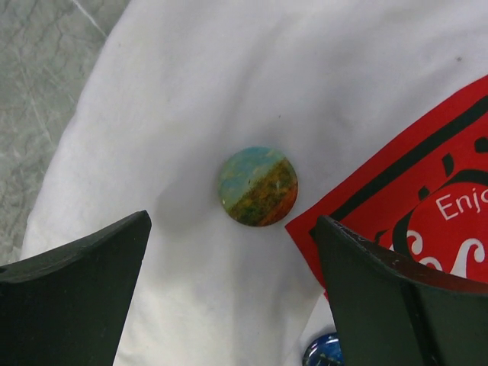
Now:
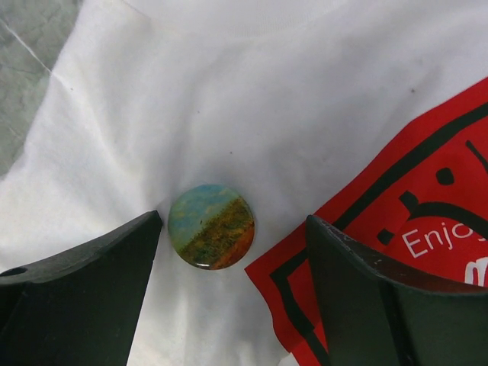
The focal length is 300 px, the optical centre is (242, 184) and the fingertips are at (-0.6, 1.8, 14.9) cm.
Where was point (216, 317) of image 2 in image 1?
[261, 271]
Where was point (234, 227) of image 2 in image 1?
[280, 186]
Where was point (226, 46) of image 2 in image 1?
[284, 14]
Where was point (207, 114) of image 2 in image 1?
[260, 79]
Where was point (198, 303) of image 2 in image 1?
[244, 257]
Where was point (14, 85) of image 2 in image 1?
[75, 53]
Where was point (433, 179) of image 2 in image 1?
[471, 147]
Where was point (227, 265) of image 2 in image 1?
[273, 222]
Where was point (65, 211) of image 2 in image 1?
[109, 170]
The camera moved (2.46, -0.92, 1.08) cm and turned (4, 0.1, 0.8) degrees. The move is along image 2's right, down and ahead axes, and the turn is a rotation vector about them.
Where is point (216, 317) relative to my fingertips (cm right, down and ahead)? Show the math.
In image 1: (261, 271)
Lens distortion: small
Corrected for the turn = (261, 271) rotated by (-4, -0.1, -0.8) degrees = (262, 294)
Disparity in x = 262 − 216 = 46 px
Pixels from centre = 262 − 242 = 20 px
Depth = (focal length × move right − pixels from centre × move ahead) / disparity = (300 × 2.46 − 20 × 1.08) / 46 = (738 − 21.6) / 46 = 716.4 / 46 = 15.6 cm
Right of the camera = (x − centre x) × depth / focal length = (216 − 242) × 15.6 / 300 = -1.4 cm
Down from the camera = (y − centre y) × depth / focal length = (317 − 184) × 15.6 / 300 = 6.9 cm
From the fingertips = (right, down, depth) − fingertips = (-1.4, 6.9, 15.6) − (-0.6, 1.8, 14.9) = (-0.8, 5.1, 0.7) cm
Would closing now pinch that exact spot? no
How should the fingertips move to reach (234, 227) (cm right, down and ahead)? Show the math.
In image 1: (280, 186)
Lens distortion: small
Corrected for the turn = (280, 186) rotated by (-4, -0.1, -0.8) degrees = (280, 206)
Disparity in x = 280 − 234 = 46 px
Pixels from centre = 280 − 242 = 38 px
Depth = (focal length × move right − pixels from centre × move ahead) / disparity = (300 × 2.46 − 38 × 1.08) / 46 = (738 − 41.04) / 46 = 696.96 / 46 = 15.2 cm
Right of the camera = (x − centre x) × depth / focal length = (234 − 242) × 15.2 / 300 = -0.4 cm
Down from the camera = (y − centre y) × depth / focal length = (227 − 184) × 15.2 / 300 = 2.2 cm
From the fingertips = (right, down, depth) − fingertips = (-0.4, 2.2, 15.2) − (-0.6, 1.8, 14.9) = (0.2, 0.4, 0.3) cm
Would closing now pinch that exact spot? yes
